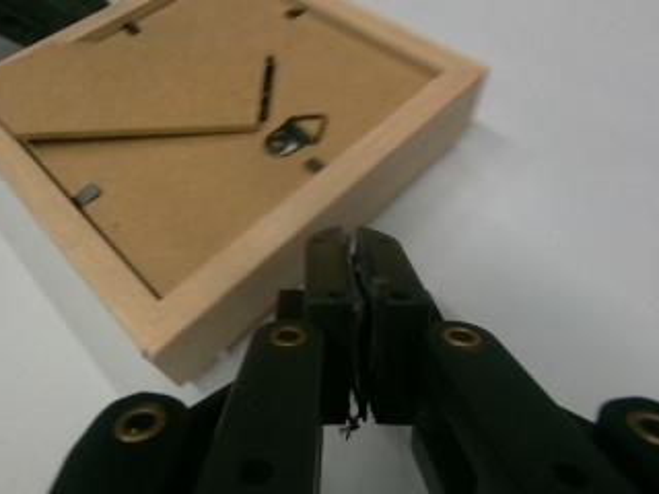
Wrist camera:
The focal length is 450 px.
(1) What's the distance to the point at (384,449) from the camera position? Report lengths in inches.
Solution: 4.2 in or so.
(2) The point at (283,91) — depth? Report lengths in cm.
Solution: Depth: 13.4 cm.
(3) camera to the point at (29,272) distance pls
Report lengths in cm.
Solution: Somewhere near 13.2 cm.
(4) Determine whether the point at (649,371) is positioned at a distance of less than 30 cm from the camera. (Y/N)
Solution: Y.
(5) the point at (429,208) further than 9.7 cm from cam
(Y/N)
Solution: Y.
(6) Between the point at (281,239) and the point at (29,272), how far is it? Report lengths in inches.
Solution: Somewhere around 3.4 in.
